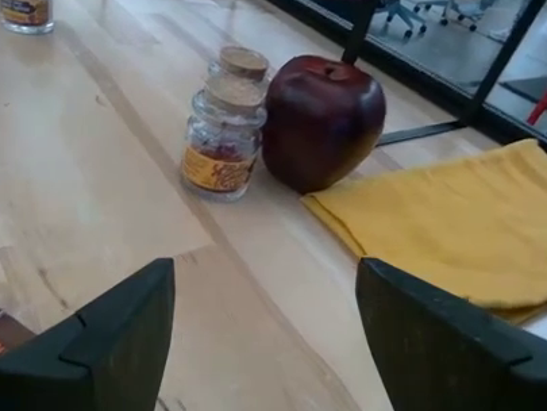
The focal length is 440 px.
Query: how far do the fingers have to go forward to get to the yellow cloth at (x=488, y=222)
Answer in cm.
Result: 15.9 cm along the approach axis.
Query: The distance from the gripper fingertips to the dark red apple is what, in cm?
Result: I'd put it at 14.1 cm.
Query: Determine the left-right offset of the yellow cloth at (x=488, y=222) from the fingertips. Answer in cm.
Result: Approximately 15.3 cm right.
Query: how to center the jaws on the cork stopper at (x=245, y=62)? left or right, up or down, how much
Answer in cm.
Result: Shift it 0.2 cm left and 4.3 cm up.
Query: Determine if the end effector, advanced 9 cm along its pointing direction, would still be short of the cork stopper at (x=245, y=62). Reply YES or NO.
Result: YES
